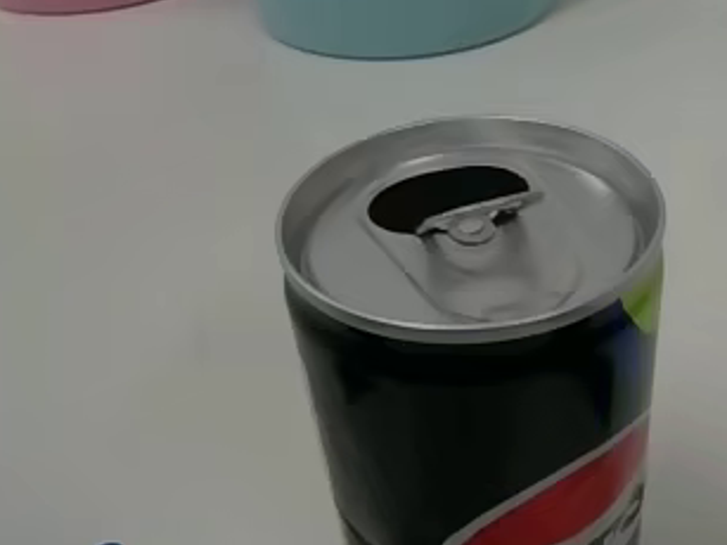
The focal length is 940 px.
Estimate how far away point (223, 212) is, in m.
0.323
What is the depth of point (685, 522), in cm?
20.7
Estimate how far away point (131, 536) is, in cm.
21.3
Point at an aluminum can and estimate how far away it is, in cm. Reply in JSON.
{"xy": [479, 446], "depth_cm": 11.7}
